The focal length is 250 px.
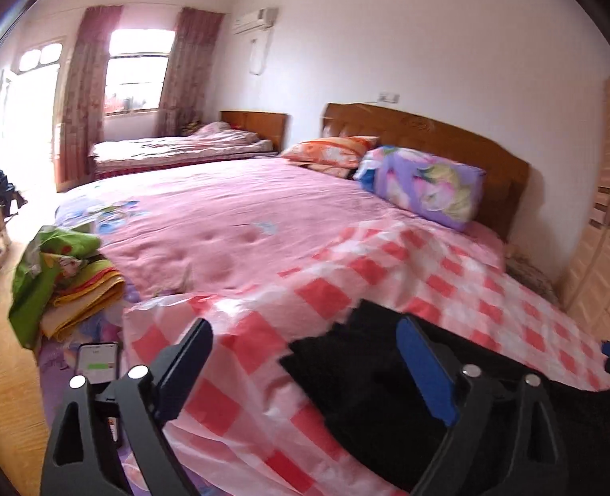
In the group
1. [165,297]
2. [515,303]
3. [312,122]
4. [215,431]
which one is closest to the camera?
[215,431]

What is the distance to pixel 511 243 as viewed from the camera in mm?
1361

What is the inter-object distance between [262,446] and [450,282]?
44.1 cm

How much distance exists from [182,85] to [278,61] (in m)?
1.745

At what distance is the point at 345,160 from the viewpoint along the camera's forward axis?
4.949ft

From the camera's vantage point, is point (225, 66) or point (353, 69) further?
point (225, 66)

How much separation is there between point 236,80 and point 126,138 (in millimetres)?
1887

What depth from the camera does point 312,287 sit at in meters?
0.327

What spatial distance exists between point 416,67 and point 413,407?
228.3cm

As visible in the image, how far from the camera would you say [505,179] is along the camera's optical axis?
1.224 metres

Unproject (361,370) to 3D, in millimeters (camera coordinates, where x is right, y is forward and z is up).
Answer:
(50, 192, -106)

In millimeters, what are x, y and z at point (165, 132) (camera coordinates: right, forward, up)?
(-2226, 3170, 1857)

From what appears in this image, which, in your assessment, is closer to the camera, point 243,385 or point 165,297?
point 243,385

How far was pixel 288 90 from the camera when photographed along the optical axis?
2454mm

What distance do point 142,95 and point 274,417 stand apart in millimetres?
4210

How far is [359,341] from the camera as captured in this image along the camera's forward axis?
0.745 ft

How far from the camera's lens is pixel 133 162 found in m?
1.641

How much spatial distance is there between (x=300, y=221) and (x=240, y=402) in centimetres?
64.0

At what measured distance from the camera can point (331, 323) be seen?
28.4 centimetres

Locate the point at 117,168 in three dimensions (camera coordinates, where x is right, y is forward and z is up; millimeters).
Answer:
(-1575, 1549, 683)

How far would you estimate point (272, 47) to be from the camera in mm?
2398

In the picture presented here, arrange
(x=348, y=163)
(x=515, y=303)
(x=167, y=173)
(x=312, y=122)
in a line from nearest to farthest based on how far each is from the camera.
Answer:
1. (x=515, y=303)
2. (x=167, y=173)
3. (x=348, y=163)
4. (x=312, y=122)

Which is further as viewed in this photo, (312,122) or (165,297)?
(312,122)
